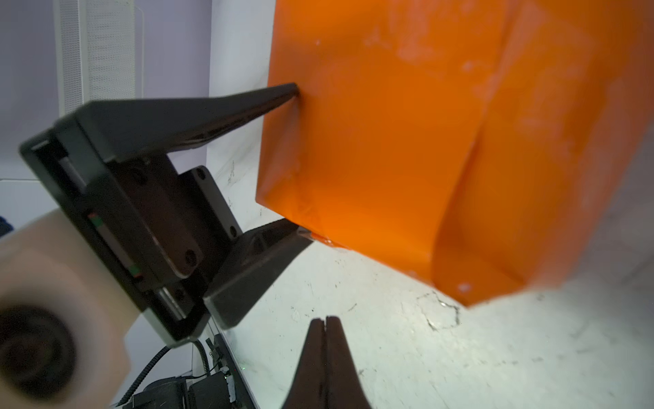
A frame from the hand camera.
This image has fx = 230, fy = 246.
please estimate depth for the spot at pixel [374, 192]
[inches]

2.8 inches

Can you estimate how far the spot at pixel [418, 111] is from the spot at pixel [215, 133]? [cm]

9.2 centimetres

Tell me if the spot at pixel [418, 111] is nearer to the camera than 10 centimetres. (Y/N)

Y

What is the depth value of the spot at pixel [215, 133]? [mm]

111 millimetres

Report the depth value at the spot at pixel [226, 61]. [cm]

42.4 centimetres

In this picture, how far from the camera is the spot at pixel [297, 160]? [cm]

11.0 centimetres

